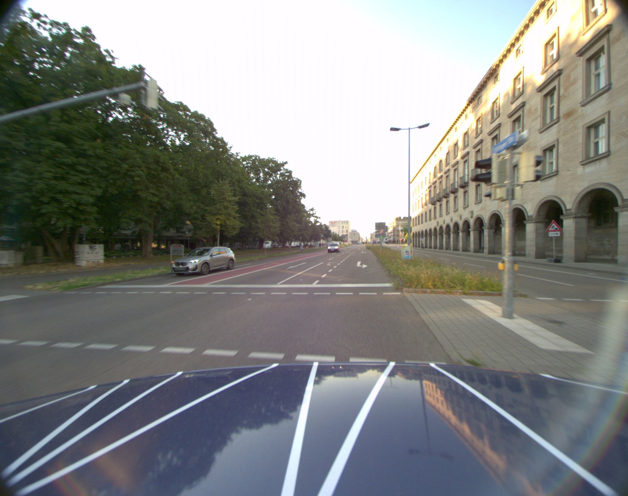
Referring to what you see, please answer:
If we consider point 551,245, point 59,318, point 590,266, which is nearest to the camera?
point 59,318

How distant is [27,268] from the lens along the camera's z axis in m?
14.7

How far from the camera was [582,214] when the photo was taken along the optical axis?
15.0 meters

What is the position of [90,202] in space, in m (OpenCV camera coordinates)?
(-11.61, -2.37, 11.90)

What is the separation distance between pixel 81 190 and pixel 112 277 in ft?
15.8

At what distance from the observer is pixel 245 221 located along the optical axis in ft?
90.1

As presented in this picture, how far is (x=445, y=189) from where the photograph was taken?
39.0 metres

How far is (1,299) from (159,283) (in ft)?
15.6

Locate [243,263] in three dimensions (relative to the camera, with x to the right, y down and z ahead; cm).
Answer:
(-685, 150, 2194)

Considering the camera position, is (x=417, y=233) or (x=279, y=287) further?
(x=417, y=233)

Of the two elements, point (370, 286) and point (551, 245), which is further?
point (551, 245)

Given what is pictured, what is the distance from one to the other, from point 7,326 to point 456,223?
43249 millimetres

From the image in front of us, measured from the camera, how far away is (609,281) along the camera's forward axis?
9.20m

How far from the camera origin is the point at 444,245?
40736mm

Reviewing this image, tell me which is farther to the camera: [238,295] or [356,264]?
[356,264]

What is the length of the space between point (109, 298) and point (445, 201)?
45.4 metres

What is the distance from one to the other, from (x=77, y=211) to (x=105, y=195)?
2.00 m

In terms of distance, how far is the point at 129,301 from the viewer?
752 centimetres

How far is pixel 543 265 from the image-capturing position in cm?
1570

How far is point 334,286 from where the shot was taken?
8.66 meters

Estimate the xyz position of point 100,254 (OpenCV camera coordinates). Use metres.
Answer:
(-15.18, 0.46, 16.27)

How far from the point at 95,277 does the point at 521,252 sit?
1504 inches

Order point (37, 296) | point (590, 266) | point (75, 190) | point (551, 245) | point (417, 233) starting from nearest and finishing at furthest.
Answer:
point (37, 296), point (75, 190), point (590, 266), point (551, 245), point (417, 233)
